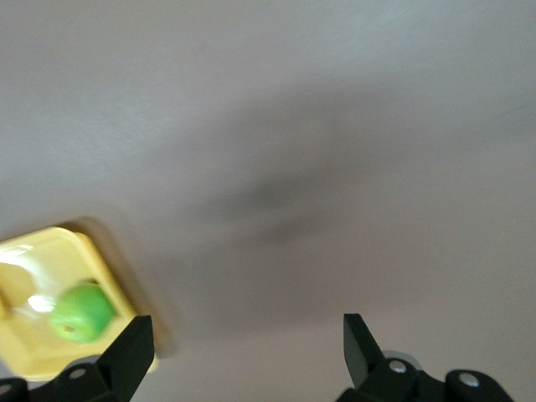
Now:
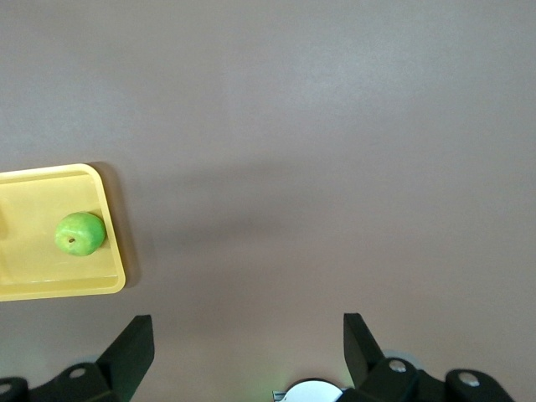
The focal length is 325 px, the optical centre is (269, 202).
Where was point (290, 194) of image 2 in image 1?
[356, 224]
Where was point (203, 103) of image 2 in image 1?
[186, 106]
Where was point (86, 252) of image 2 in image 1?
[91, 339]
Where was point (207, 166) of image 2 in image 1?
[217, 200]
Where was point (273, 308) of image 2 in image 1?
hidden
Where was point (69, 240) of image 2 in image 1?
[67, 330]
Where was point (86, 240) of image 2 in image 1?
[85, 327]
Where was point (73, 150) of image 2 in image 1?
[47, 206]
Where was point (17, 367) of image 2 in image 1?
out of view
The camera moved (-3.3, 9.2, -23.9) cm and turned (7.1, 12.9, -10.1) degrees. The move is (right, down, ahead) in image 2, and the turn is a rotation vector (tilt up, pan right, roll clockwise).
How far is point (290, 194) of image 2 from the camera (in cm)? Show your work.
Same point in image 1: (356, 224)
Lens distortion: small
Without the rotation = (356, 224) rotated by (-7.1, -12.9, 10.1) degrees = (273, 272)
Shift in y = 272 - 194 = 78 px
Pixels from centre = 272 - 202 = 70 px
Depth = (focal length · move down - pixels from centre · move ahead) / shift = (325 · 9.2 - 70 · (-23.9)) / 78 = (2990 - (-1673)) / 78 = 4663 / 78 = 59.8 cm
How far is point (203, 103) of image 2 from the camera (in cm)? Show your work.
Same point in image 1: (186, 106)
Lens distortion: small
Without the rotation = (186, 106) rotated by (-7.1, -12.9, 10.1) degrees = (123, 122)
Shift in x = 123 - 203 = -80 px
Pixels from centre = 123 - 269 = -146 px
Depth = (focal length · move right - pixels from centre · move ahead) / shift = (325 · (-3.3) - (-146) · (-23.9)) / (-80) = (-1072.5 - 3489.4) / (-80) = -4561.9 / (-80) = 57.0 cm
